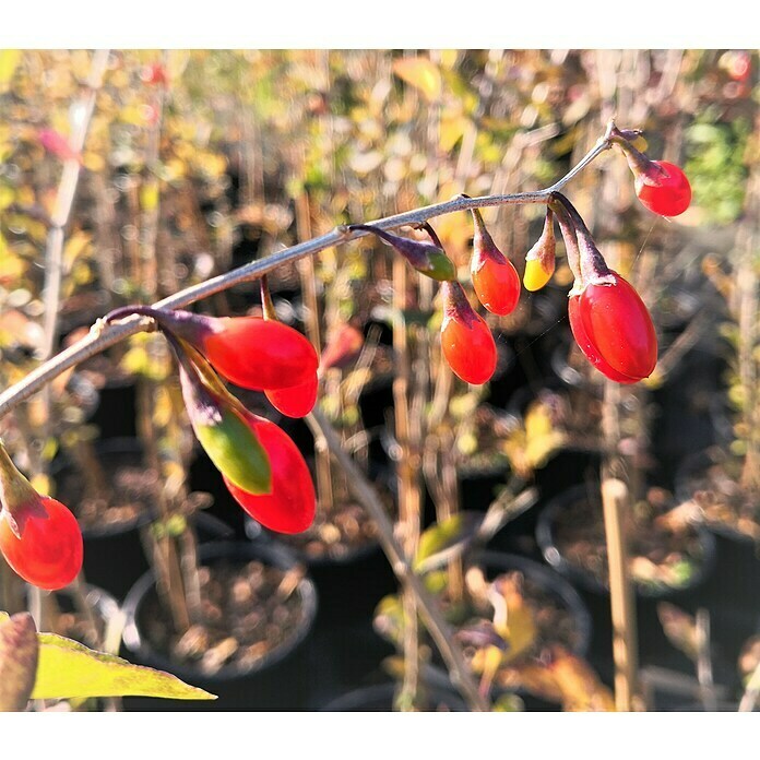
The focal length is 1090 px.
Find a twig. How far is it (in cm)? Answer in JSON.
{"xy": [403, 568], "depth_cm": 41.4}
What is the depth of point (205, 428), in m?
0.248
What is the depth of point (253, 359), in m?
0.246
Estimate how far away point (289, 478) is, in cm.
25.4
